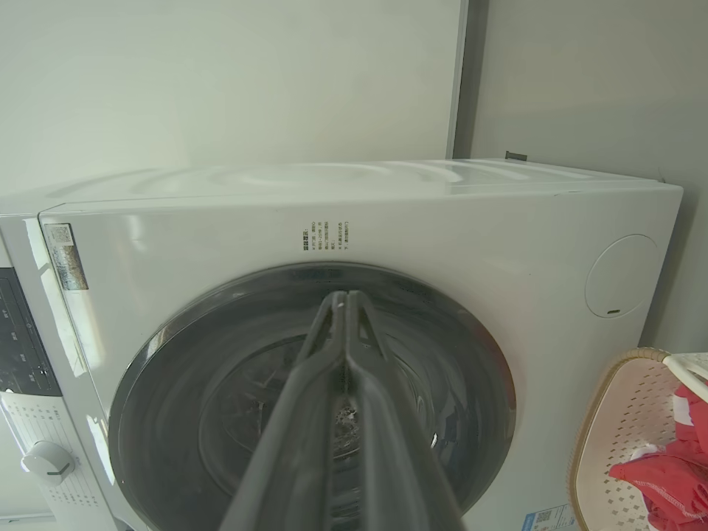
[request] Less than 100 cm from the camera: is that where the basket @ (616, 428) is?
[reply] yes
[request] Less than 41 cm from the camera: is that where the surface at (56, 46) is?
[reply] no
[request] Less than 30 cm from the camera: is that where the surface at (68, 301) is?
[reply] no
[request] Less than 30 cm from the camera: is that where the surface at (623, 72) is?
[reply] no
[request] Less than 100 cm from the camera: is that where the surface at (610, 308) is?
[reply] yes
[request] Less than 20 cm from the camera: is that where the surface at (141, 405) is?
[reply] no
